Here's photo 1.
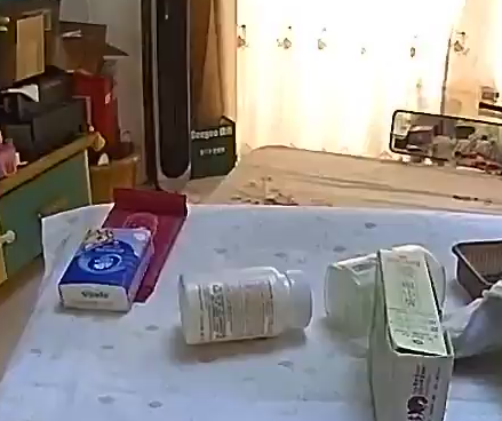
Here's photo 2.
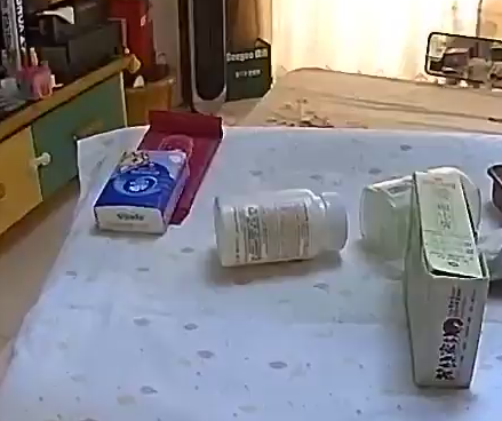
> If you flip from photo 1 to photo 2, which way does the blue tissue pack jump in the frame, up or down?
Up
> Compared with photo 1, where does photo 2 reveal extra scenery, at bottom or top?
Bottom
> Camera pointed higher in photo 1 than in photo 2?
Yes
